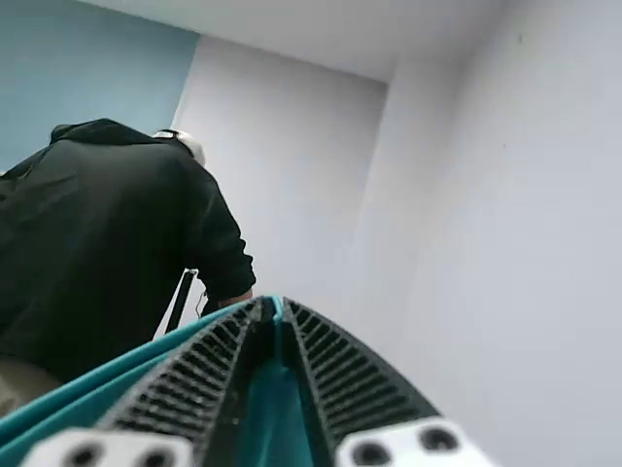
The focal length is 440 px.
**Question:** the surface at (345,298) or the surface at (284,156) nearer to camera
**Answer:** surface at (345,298)

**Question:** closest to cam between the surface at (293,214) and the surface at (515,346)?
**Answer:** surface at (515,346)

**Question:** camera distance: the surface at (335,95) less than the surface at (530,344)? (Y/N)
**Answer:** N.

**Question:** How much distance separates the camera from the surface at (317,60) (meters)?
**Answer:** 2.08

**Question:** In three-dimensional space, how far apart are the surface at (284,156) and the surface at (345,298) (meters)?
**Answer:** 0.74

**Question:** Length of the straight line joining the surface at (317,60) and the surface at (515,346) (meters)?
**Answer:** 1.55

